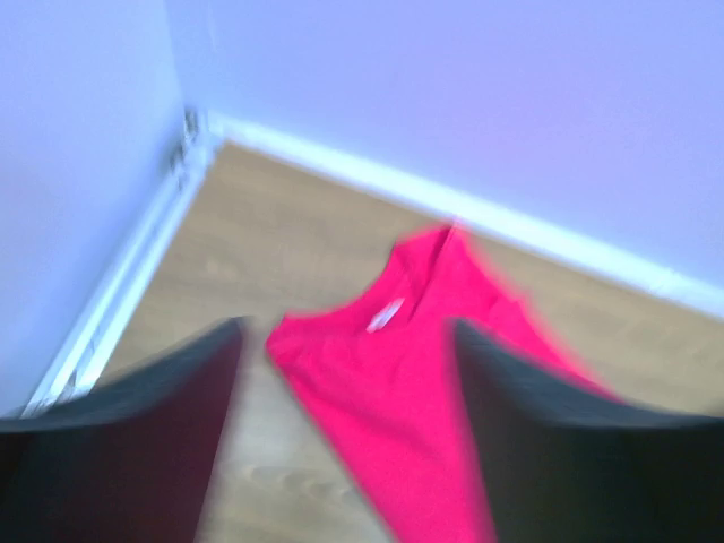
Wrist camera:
Depth of the spot at pixel (580, 355) minus depth of the spot at pixel (670, 18)?
(A) 11.4 centimetres
(B) 18.0 centimetres
(C) 28.3 centimetres
(D) 7.2 centimetres
B

depth of the small white neck label at pixel (387, 316)
(A) 77.4 centimetres
(B) 44.2 centimetres
(C) 25.2 centimetres
B

If I'm looking through this camera, how far away is the spot at pixel (657, 42)?
(A) 12.1 centimetres
(B) 7.4 centimetres
(C) 32.0 centimetres
(D) 19.7 centimetres
C

